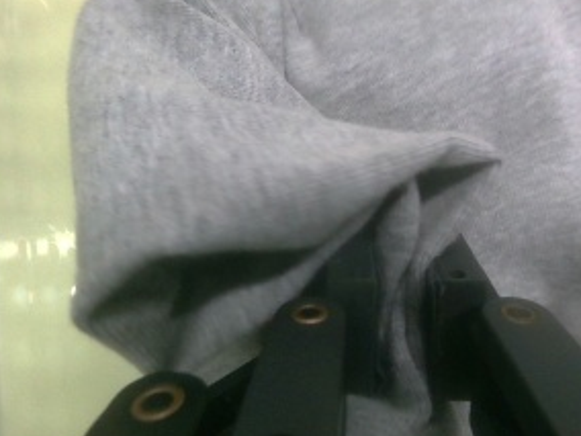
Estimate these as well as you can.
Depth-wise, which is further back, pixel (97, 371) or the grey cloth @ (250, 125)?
Pixel (97, 371).

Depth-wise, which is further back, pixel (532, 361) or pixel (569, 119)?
Pixel (569, 119).

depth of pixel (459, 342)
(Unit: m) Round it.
0.07 metres.

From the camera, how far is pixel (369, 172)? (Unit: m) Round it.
0.08 metres.

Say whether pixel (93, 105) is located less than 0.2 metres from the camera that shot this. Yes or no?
Yes.

